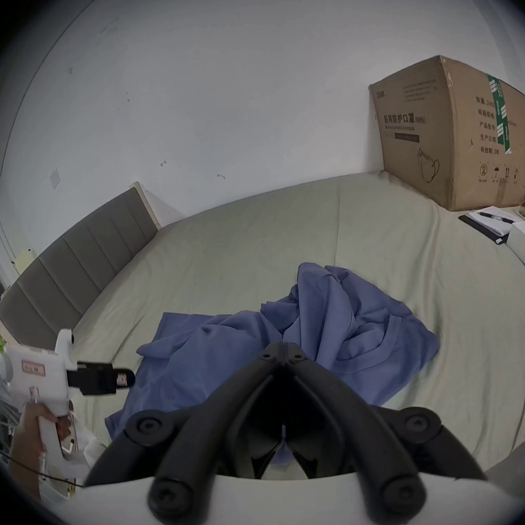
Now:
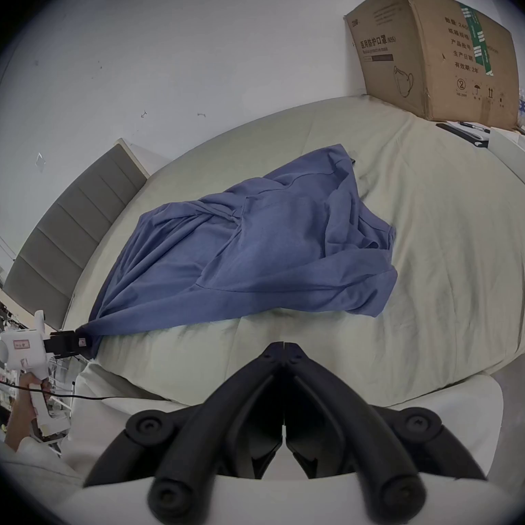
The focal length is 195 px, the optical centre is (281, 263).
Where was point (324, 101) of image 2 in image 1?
[343, 176]
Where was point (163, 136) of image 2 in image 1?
[180, 191]
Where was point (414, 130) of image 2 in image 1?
[442, 230]
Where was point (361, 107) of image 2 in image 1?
[383, 191]
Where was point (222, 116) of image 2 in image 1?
[241, 181]
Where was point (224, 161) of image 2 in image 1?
[247, 245]
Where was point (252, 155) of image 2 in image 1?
[279, 246]
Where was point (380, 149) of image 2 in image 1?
[414, 263]
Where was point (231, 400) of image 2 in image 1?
on the gripper
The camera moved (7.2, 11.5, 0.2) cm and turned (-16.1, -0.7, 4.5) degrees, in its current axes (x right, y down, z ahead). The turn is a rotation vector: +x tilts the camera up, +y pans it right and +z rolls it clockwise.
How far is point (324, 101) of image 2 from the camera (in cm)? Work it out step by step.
Same point in image 1: (343, 176)
Lens distortion: too large to triangulate
Estimated depth ≈ 76.3 cm
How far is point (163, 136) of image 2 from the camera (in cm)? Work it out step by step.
Same point in image 1: (180, 191)
Lens distortion: too large to triangulate
Estimated depth ≈ 92.8 cm
